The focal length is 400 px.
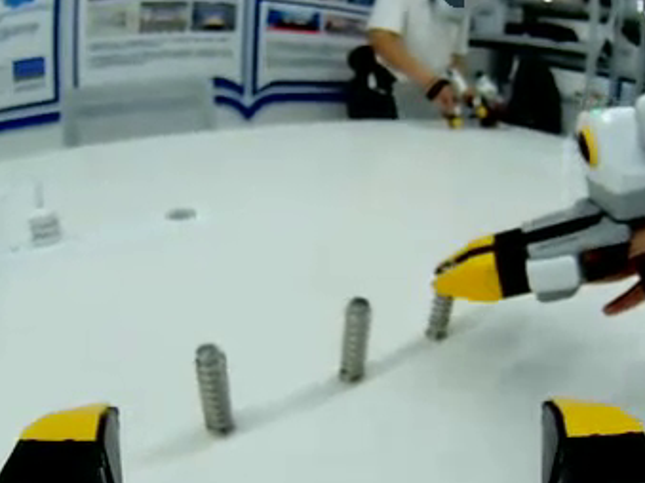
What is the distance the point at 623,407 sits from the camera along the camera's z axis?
0.204 m

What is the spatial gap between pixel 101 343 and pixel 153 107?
0.903 m

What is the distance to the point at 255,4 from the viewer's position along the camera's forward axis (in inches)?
79.87

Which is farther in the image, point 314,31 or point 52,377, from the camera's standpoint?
point 314,31

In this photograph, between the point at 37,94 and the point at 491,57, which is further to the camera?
the point at 491,57

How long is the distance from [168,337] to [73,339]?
76mm

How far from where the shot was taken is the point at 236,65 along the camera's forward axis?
2.133 m

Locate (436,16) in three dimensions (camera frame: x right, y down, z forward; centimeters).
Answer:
(44.1, -86.2, 133.5)

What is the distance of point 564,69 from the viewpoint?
283.7 cm

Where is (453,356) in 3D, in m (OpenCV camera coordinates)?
(0.093, 0.083, 0.269)

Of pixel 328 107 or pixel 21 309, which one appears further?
pixel 328 107

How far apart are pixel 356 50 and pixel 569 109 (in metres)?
1.351

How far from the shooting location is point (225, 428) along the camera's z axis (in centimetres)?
20.0

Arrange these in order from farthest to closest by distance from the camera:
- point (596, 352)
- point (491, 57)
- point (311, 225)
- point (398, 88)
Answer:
point (491, 57) → point (398, 88) → point (311, 225) → point (596, 352)

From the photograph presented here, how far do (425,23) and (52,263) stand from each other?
146.3 centimetres

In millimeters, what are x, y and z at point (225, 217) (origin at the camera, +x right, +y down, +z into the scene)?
(-118, -28, 482)

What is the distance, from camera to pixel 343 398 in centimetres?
23.2

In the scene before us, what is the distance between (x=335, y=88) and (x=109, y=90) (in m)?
1.893

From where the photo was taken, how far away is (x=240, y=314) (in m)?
0.307

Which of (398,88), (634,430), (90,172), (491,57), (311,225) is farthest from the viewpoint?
(491,57)

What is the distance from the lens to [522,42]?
1981 mm

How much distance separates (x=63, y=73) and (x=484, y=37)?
2.478 meters

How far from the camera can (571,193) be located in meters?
0.687
